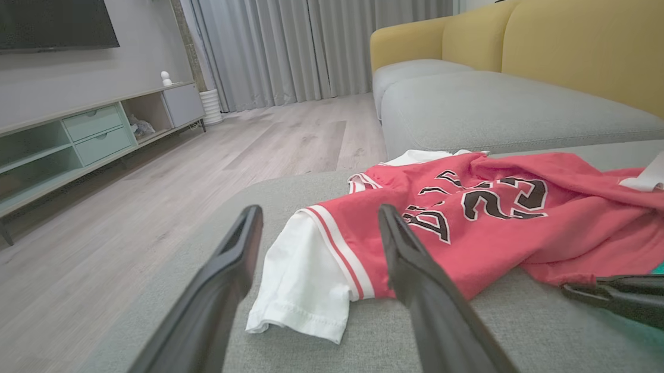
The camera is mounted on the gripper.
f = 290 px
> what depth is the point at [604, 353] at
0.17 meters
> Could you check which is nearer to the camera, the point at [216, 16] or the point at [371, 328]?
the point at [371, 328]
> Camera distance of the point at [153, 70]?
2.69 meters
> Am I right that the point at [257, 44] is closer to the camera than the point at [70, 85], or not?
no
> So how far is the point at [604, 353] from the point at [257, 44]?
4.04 meters
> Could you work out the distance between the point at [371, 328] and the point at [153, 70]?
3.26 meters
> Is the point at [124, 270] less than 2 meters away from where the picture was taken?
yes
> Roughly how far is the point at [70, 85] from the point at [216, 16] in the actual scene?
2.16 meters
